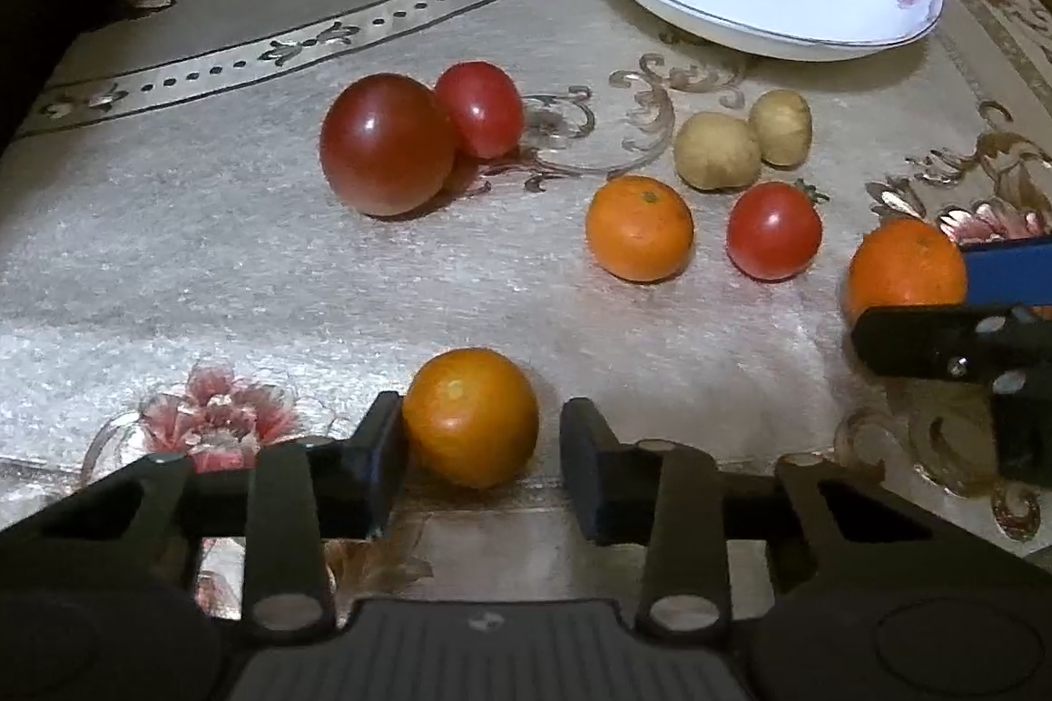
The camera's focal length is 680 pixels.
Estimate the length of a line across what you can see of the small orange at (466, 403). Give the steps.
Real size: about 3.1 cm
Edges: (447, 352), (497, 484)
Size in pixels = sqrt((497 - 447)^2 + (484 - 352)^2) = 141 px
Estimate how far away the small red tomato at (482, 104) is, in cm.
22.7
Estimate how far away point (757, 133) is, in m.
0.21
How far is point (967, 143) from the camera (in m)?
0.23
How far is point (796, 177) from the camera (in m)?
0.22
